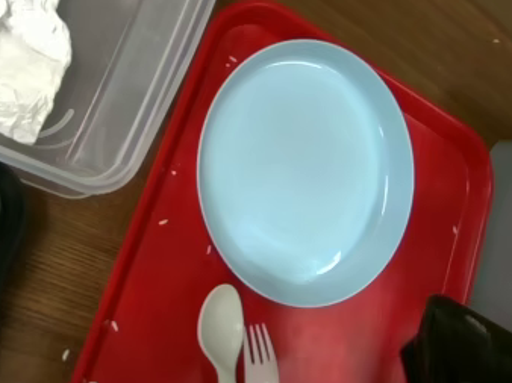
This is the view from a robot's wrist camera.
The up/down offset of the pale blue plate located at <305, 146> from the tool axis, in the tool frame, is 8.6 cm down.
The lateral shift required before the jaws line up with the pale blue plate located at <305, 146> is 7.9 cm right.
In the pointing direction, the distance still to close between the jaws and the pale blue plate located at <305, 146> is 25.3 cm.
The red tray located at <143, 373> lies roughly 23.4 cm from the fingertips.
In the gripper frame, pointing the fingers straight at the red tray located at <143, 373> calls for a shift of 3.2 cm left and 18.5 cm down.
